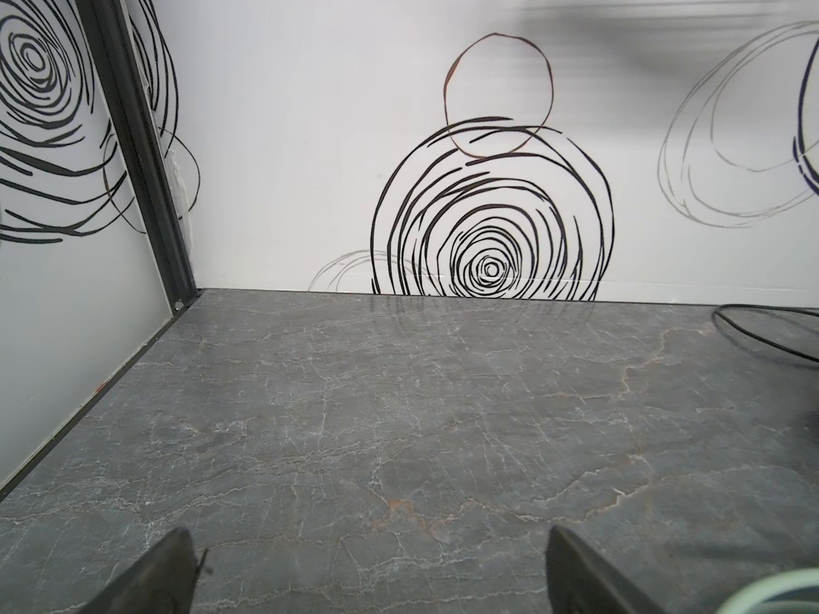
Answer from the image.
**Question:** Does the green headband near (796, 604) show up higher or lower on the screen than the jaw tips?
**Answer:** The green headband near (796, 604) is lower in the photo.

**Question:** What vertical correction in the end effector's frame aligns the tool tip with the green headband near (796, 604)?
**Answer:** It's 12.0 cm down.

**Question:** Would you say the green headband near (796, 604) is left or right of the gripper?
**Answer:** Should be right.

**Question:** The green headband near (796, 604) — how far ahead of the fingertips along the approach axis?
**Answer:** About 5.1 cm, forward only.

